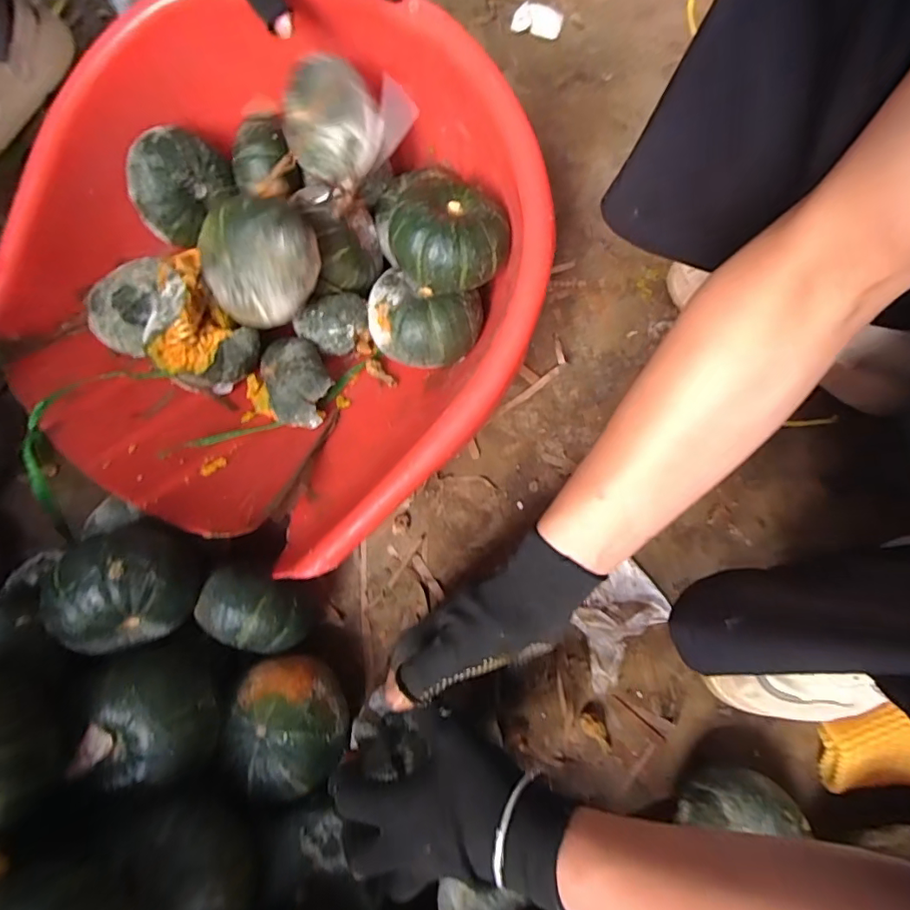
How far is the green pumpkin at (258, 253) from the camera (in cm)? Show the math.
Opposite edges: (258, 196), (258, 329)
Real span ≈ 11.3 cm
Apparent span = 329 − 196 = 133 px
Focal length ≈ 510 px
Depth = focal length × real span / apparent span = 510 × 11.3 / 133 = 43.3 cm
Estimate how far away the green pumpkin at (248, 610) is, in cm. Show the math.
Opposite edges: (202, 586), (311, 631)
Real span ≈ 9.4 cm
Apparent span = √((311 − 202)² + (631 − 586)²) = 118 px
Depth = focal length × real span / apparent span = 510 × 9.4 / 118 = 40.6 cm
